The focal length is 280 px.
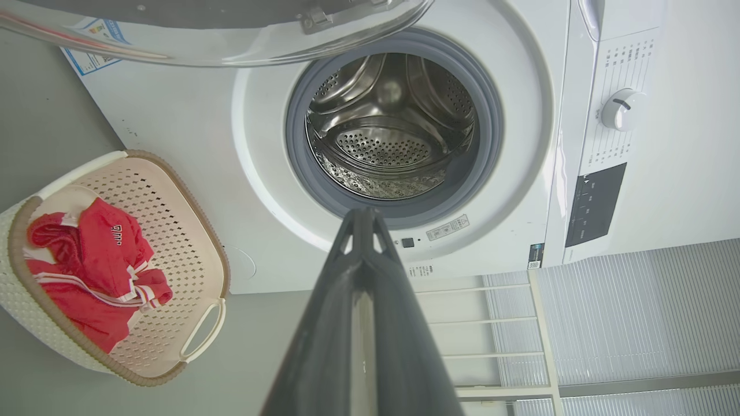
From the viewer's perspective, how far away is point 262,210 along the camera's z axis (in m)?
0.541

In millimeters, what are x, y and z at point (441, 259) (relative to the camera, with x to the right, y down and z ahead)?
(144, 121, 565)

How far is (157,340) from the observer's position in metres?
0.446

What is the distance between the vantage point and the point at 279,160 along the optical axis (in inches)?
19.53

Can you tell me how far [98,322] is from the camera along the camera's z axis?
36.9 cm

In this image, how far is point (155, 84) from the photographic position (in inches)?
16.83

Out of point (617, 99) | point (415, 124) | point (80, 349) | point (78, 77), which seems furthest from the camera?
point (415, 124)

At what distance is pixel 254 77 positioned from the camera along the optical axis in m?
0.424

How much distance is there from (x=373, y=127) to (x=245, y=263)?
50.3cm

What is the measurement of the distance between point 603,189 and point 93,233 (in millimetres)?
798

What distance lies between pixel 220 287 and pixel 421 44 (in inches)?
20.78

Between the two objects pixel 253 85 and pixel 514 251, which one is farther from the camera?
pixel 514 251

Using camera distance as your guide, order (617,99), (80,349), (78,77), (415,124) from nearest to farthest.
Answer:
(80,349)
(617,99)
(78,77)
(415,124)

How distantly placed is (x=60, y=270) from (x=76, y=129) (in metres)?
0.240

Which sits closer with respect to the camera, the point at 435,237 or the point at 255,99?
the point at 255,99

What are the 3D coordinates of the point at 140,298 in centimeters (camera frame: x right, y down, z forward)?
(-32.5, 14.2, 39.3)

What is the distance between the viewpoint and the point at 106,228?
414mm

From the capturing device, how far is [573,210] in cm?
49.0

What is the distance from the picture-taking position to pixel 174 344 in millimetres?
438

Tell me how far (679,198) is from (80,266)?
97.6 centimetres

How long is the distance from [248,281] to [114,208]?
0.313 meters

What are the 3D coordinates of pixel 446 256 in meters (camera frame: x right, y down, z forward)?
(0.152, 0.114, 0.558)

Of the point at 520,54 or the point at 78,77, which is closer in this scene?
the point at 520,54
